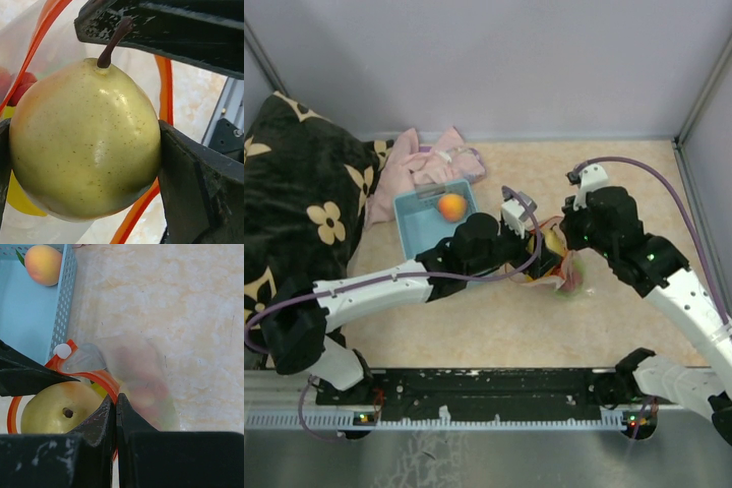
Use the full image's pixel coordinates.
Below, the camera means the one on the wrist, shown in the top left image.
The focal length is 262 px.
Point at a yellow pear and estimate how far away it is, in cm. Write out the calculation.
Position in the image: (86, 137)
Edge pixels: (64, 67), (105, 216)
Size in the image = √((105 - 64)² + (216 - 67)²) = 155 px
Real size ≈ 6.6 cm
Depth = focal length · real size / size in the image = 262 · 6.6 / 155 = 11.2 cm
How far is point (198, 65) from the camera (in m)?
0.110
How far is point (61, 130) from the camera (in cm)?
10.5
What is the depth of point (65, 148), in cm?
10.4
